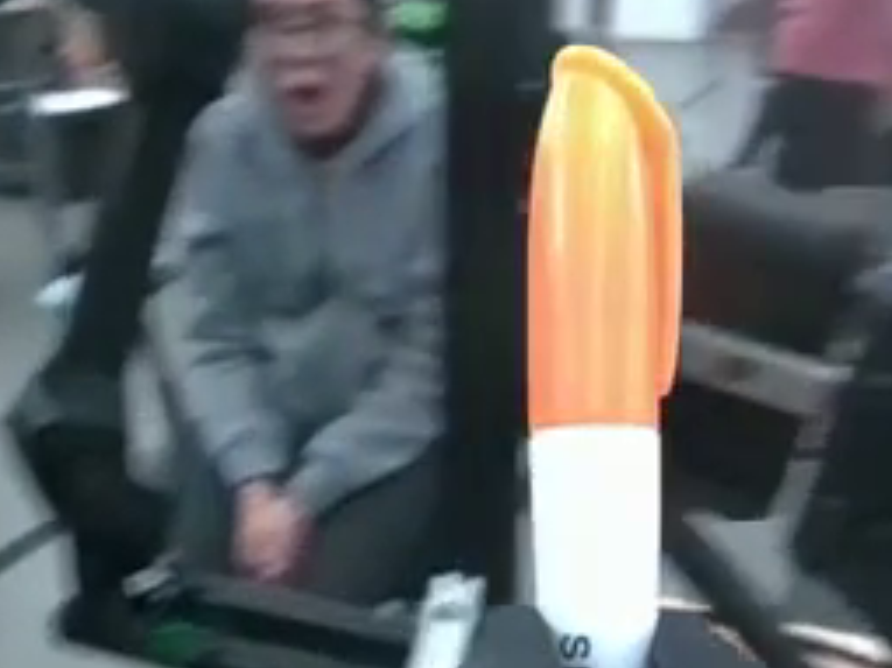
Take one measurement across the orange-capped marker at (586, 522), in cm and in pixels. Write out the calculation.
Actual size ≈ 1.2 cm
Endpoints: (533, 522), (659, 522)
Size in pixels = 659 - 533 = 126 px
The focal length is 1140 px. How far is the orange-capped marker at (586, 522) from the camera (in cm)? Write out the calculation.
Distance from the camera = focal length · actual size / size in pixels = 1140 · 1.2 / 126 = 10.9 cm
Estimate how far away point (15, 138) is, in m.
4.037
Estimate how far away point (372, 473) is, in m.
1.338
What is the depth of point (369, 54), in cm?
120.8
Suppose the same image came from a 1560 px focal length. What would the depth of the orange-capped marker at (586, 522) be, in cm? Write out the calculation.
Distance from the camera = focal length · actual size / size in pixels = 1560 · 1.2 / 126 = 14.9 cm
